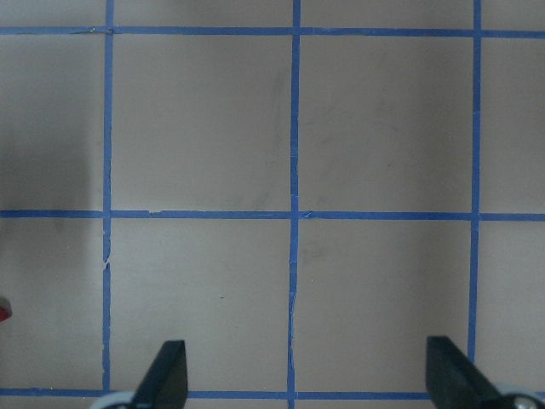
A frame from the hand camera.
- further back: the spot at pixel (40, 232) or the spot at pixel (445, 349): The spot at pixel (40, 232).
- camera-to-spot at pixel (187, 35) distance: 50.8 cm.
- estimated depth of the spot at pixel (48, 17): 50.6 cm.
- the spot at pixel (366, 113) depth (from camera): 51.2 cm.
